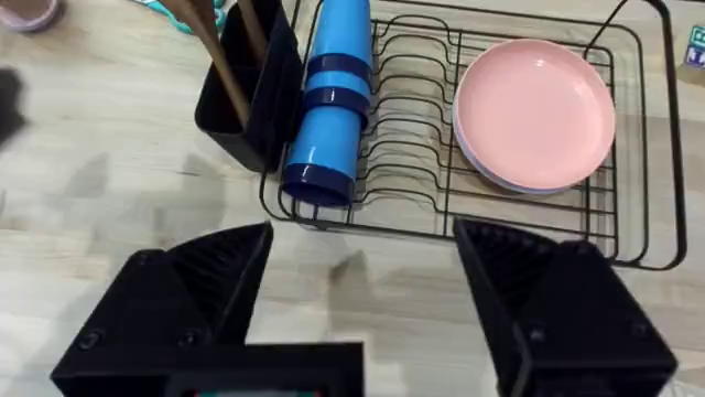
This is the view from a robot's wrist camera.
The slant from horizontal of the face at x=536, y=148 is 1 deg.
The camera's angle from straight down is 14 deg.
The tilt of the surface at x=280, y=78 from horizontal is 83 deg.
